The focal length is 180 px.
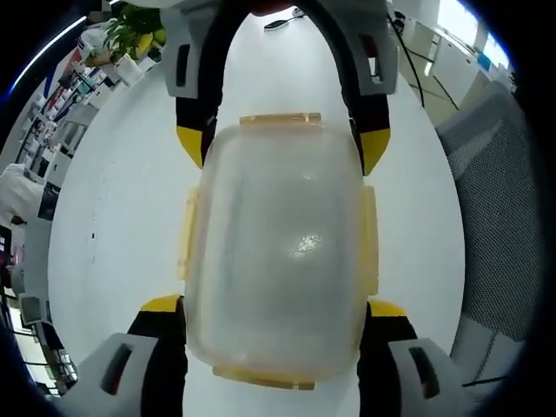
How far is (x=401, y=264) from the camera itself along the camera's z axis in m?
0.14

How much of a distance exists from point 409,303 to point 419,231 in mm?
75

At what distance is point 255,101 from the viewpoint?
232mm

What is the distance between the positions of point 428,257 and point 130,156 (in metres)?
0.47

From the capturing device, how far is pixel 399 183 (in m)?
0.17

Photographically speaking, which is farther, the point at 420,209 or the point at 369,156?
the point at 420,209

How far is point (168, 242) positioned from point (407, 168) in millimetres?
293

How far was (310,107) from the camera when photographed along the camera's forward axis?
0.21 meters

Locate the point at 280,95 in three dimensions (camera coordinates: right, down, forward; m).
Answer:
(0.008, -0.176, 0.228)

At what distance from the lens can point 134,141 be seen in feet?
0.88

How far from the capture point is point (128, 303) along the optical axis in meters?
0.17

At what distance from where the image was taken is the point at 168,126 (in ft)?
0.83

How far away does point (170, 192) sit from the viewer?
0.21 meters

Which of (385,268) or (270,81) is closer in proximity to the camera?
(385,268)

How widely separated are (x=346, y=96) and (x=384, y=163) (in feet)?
0.42

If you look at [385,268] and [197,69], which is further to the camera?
[385,268]

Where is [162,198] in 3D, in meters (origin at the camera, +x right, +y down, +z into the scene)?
(-0.146, -0.022, 0.208)
